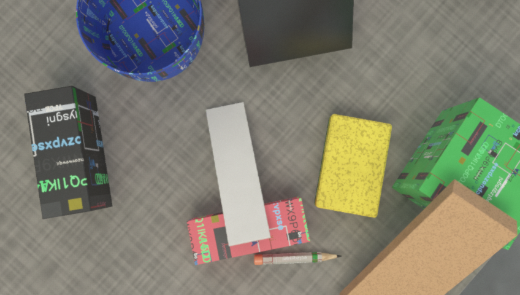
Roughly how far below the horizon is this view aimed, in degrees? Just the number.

87

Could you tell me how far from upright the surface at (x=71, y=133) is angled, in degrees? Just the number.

90

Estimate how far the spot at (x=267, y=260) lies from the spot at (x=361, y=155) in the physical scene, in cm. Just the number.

14.4

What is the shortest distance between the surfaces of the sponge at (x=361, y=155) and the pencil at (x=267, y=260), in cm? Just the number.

4.5

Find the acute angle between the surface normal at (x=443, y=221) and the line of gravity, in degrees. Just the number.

39

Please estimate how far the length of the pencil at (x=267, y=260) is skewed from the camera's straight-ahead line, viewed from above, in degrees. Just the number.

88

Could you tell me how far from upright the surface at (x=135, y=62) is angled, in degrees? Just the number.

90

